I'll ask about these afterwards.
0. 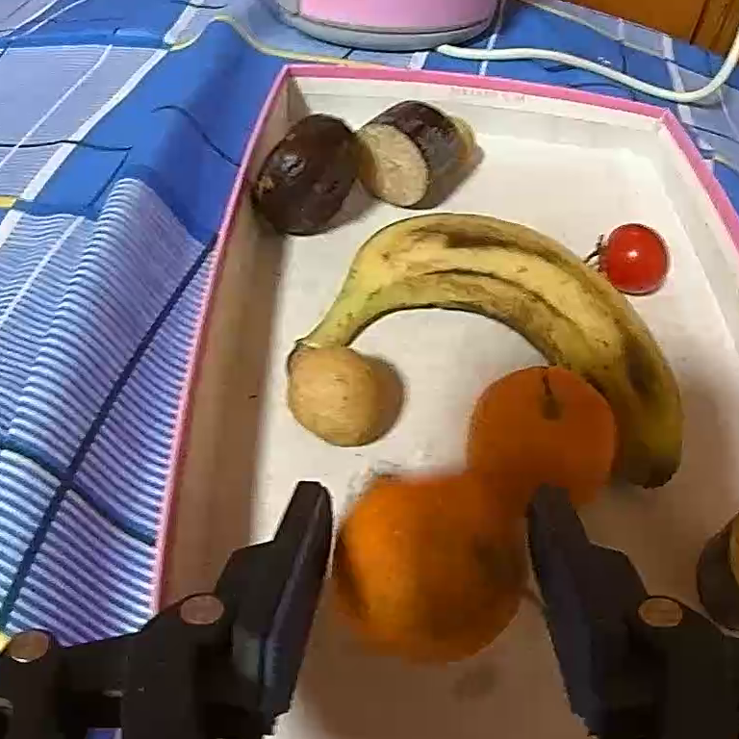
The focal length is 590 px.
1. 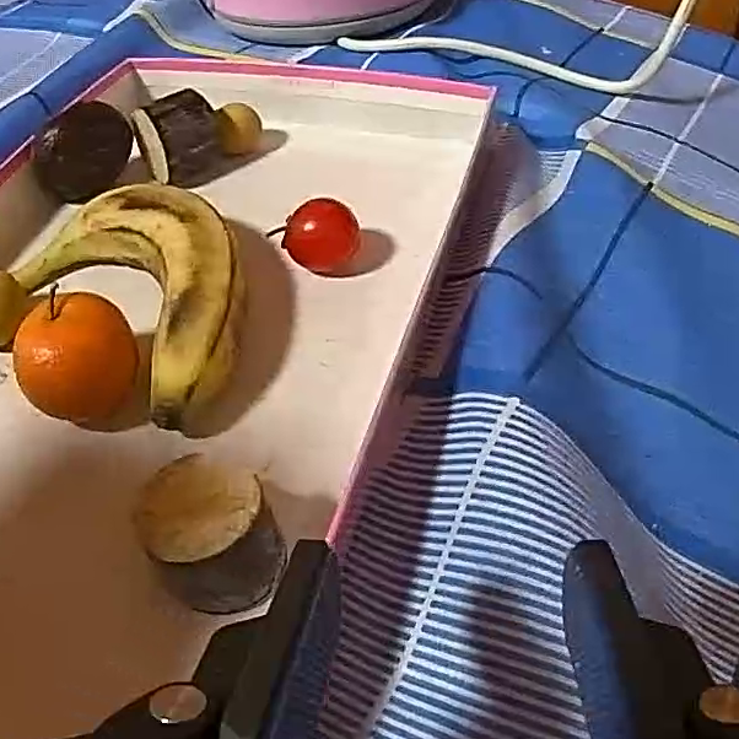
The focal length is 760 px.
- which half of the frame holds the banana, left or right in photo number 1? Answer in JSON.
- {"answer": "left"}
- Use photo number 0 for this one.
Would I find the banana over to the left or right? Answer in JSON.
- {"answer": "right"}
